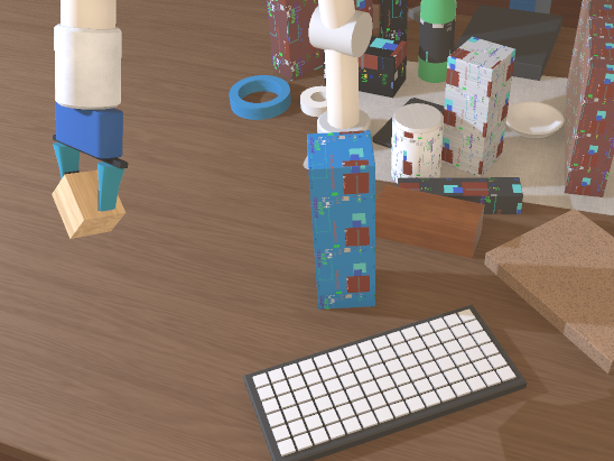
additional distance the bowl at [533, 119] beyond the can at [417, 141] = 174 mm
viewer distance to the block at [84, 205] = 779 mm
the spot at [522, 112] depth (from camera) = 1301 mm
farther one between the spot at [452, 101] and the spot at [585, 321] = The spot at [452, 101]
